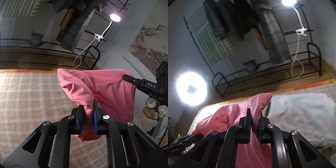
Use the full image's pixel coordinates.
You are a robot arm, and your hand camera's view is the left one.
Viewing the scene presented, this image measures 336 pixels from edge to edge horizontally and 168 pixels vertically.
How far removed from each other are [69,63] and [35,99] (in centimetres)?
98.0

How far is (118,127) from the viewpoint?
0.222ft

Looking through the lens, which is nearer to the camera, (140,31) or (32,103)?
(32,103)

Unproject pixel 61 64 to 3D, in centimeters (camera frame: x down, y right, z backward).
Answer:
(-26.1, -31.3, -103.7)

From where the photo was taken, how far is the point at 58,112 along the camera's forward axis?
261mm

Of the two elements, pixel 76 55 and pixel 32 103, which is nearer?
pixel 32 103

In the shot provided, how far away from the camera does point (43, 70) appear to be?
0.819m

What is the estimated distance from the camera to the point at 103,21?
3.454 feet

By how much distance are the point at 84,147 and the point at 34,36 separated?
3.116ft

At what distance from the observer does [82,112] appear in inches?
3.79

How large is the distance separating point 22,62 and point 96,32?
1.253m

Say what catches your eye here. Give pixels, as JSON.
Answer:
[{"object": "checked mat", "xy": [16, 90]}, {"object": "pink garment", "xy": [98, 90]}]

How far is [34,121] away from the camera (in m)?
0.194

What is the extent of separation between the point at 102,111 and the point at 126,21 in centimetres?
156.0

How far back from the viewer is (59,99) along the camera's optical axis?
0.301m

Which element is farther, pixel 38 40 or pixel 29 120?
pixel 38 40

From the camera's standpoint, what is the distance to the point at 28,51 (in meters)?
0.883

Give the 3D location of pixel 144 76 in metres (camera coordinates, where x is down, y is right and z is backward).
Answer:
(-0.093, 0.788, -0.819)
